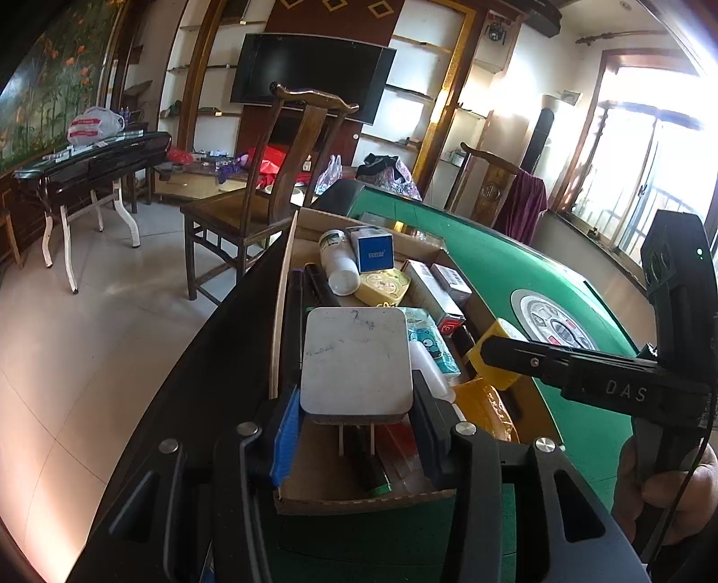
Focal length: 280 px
The white plug adapter at column 357, row 361 to the spot at pixel column 431, row 417, how far, in cm? Digits only.

3.7

Need depth of the white plug adapter at column 357, row 361 from the camera. Answer in cm. Digits only.

10.7

Depth ordering question: the spot at pixel column 527, row 277 in front of the spot at pixel column 250, row 435 relative to the camera? Answer yes or no.

No

Does the camera see the spot at pixel column 499, row 336 from a shorter distance than the spot at pixel column 261, row 266? Answer yes or no.

Yes

How far does the camera sit from the spot at pixel column 359, row 390, in cm? Digits only.

10.0

